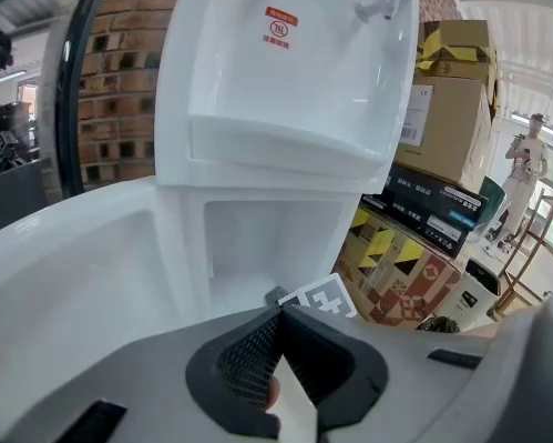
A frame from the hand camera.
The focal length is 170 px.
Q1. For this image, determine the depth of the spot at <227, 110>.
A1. 14 cm

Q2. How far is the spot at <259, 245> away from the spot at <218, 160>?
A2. 32 cm

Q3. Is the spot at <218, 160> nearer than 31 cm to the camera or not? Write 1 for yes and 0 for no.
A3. 1

